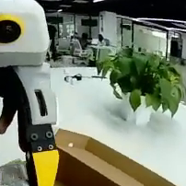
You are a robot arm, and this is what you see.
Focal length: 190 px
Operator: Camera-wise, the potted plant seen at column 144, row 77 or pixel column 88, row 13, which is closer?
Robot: That's the potted plant seen at column 144, row 77.
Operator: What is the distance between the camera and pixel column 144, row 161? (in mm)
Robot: The depth is 565 mm.
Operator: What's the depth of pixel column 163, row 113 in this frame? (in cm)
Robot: Pixel column 163, row 113 sits about 100.4 cm away.
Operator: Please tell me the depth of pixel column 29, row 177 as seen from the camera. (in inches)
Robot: Looks like 5.0 in.
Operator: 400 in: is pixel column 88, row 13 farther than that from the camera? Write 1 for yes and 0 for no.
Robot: 0
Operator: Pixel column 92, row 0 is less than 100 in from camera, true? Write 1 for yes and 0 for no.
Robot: 0
